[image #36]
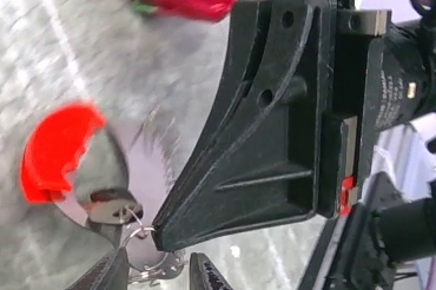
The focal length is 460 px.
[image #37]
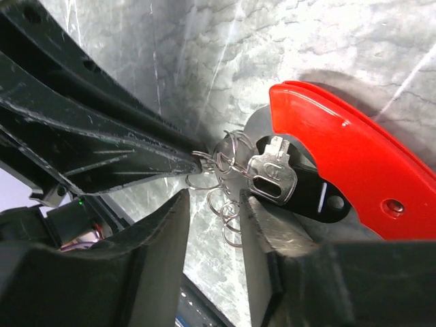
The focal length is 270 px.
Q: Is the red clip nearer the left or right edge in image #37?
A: Right
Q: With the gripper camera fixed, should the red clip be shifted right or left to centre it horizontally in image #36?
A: Right
